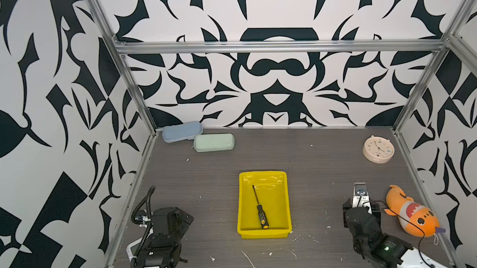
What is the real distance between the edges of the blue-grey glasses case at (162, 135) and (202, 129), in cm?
17.8
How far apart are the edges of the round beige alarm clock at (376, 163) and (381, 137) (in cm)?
13.3
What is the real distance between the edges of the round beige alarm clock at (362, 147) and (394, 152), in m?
0.136
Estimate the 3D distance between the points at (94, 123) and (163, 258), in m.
0.563
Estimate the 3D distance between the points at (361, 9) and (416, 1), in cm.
17.7
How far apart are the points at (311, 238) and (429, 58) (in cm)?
82.4
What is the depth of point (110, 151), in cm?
95.1
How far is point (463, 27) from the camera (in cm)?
88.4
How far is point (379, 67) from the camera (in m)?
1.044
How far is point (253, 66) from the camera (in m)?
1.041
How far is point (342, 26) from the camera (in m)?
0.918
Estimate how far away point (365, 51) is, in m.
0.996
